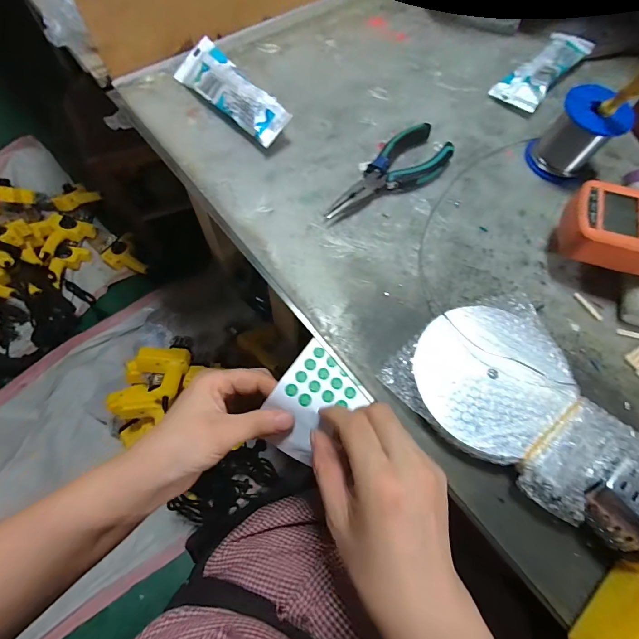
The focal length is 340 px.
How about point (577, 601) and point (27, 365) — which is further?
point (27, 365)

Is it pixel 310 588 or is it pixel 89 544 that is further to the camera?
pixel 310 588

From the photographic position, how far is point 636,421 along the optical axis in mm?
278

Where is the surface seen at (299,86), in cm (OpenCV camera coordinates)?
(-2.3, -27.1, 40.1)

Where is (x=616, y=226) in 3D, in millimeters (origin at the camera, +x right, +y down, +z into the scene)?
(240, -75, 278)

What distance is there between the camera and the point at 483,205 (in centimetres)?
35.3

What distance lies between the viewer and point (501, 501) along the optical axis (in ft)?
0.819

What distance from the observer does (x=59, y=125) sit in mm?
1612

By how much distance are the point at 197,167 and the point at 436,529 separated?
1.180ft

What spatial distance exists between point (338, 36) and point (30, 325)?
115.5cm

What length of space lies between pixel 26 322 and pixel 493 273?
1277 millimetres

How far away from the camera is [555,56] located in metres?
0.419

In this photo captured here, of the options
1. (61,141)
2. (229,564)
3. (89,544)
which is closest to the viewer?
(89,544)

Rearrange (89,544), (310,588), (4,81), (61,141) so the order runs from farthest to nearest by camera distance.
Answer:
(61,141) → (4,81) → (310,588) → (89,544)

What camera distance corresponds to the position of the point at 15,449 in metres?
0.916

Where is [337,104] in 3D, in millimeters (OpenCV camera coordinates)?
(21, -246, 394)

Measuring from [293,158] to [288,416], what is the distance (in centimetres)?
26.0

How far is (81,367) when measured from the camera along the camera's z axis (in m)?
1.003

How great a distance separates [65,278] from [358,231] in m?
1.162

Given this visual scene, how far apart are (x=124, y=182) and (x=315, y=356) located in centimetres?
107.5

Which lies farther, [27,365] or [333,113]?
[27,365]

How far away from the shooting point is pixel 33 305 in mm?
997

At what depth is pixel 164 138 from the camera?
0.354 meters
